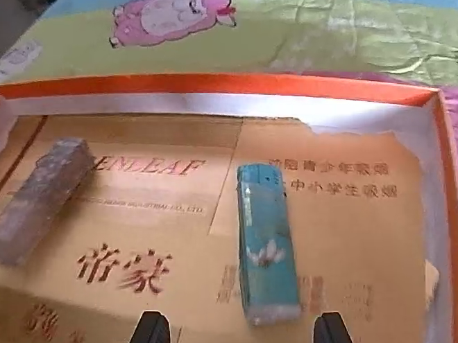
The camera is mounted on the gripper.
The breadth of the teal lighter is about 2.3 centimeters.
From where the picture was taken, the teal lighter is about 17.2 centimeters away.
